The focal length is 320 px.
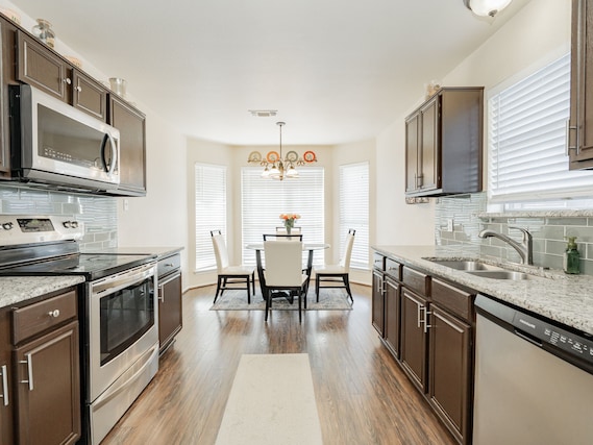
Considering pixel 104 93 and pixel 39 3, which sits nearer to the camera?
pixel 39 3

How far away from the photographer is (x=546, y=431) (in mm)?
1063

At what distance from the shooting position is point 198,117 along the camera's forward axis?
170 inches

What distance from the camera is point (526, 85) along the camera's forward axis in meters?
2.07

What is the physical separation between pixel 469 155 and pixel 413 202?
139 centimetres

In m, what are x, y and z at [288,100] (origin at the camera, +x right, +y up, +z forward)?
(-0.10, 1.42, 3.70)

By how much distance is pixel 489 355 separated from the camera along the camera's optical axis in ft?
4.58

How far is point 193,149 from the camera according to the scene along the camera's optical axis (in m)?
5.51

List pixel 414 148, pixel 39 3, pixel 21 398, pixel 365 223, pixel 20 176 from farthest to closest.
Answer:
1. pixel 365 223
2. pixel 414 148
3. pixel 39 3
4. pixel 20 176
5. pixel 21 398

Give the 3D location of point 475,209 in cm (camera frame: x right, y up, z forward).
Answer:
(146, 10, 259)

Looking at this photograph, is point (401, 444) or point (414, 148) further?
point (414, 148)

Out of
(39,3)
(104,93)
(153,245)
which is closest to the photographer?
(39,3)

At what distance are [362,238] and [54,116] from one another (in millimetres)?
4721

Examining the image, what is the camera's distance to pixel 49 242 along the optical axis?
2.08 m

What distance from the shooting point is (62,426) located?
1.51 metres

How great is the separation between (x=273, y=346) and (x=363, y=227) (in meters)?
3.11

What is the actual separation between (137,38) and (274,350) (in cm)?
285

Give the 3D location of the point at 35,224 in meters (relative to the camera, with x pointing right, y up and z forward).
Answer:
(-1.65, -0.01, 2.01)

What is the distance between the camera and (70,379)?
1573mm

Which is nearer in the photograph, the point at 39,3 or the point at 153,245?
the point at 39,3

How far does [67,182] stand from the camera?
1.90m

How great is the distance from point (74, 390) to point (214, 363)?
131cm

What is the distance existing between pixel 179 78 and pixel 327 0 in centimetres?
174
